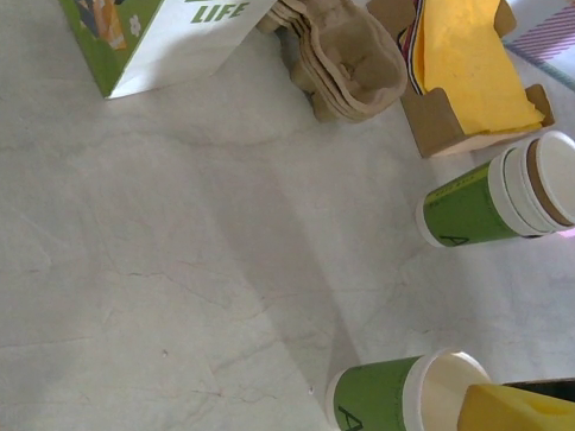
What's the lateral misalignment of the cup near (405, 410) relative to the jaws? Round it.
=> Right by 12 centimetres
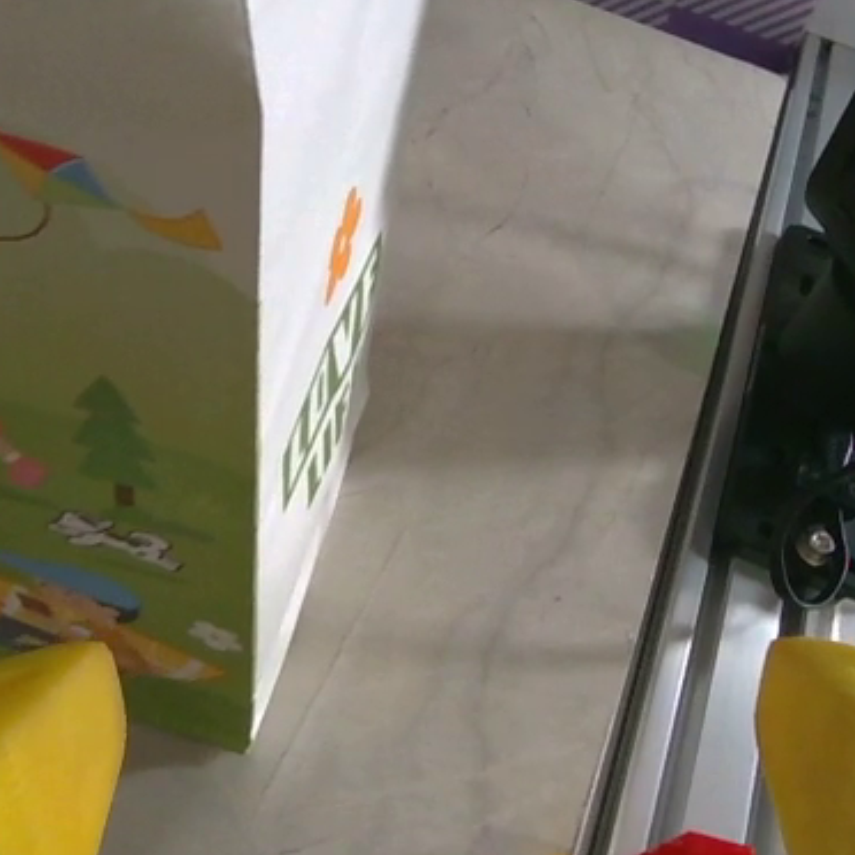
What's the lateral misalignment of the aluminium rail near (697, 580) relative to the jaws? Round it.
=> Right by 10 centimetres
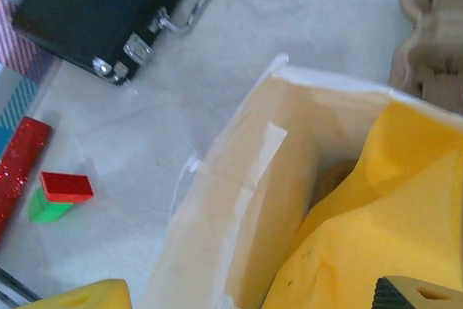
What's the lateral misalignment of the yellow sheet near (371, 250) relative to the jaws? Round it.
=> Right by 6 centimetres
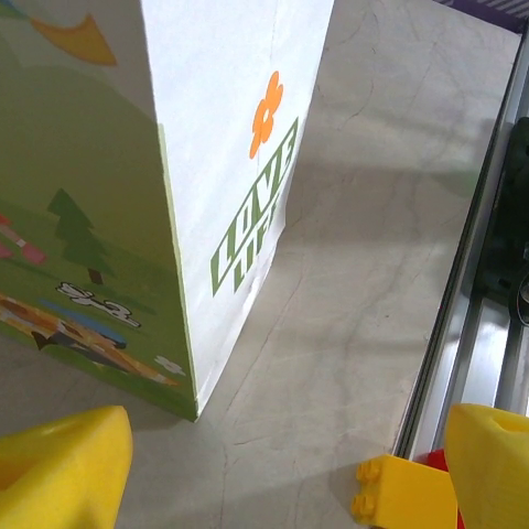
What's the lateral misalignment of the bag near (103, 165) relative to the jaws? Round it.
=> Left by 4 centimetres
